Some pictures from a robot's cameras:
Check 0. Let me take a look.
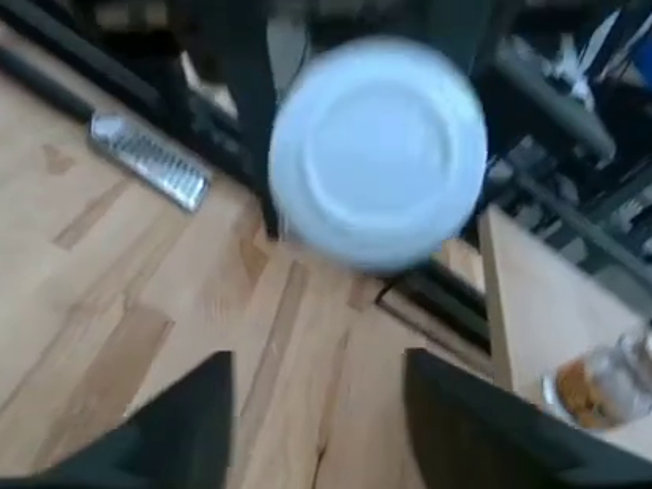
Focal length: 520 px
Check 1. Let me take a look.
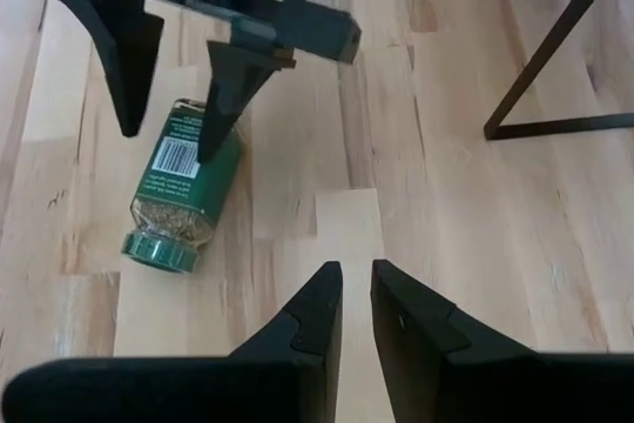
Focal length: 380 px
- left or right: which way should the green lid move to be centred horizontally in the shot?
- right
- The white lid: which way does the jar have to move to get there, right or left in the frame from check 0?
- left
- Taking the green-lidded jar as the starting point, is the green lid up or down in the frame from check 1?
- down
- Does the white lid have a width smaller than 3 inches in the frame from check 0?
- yep
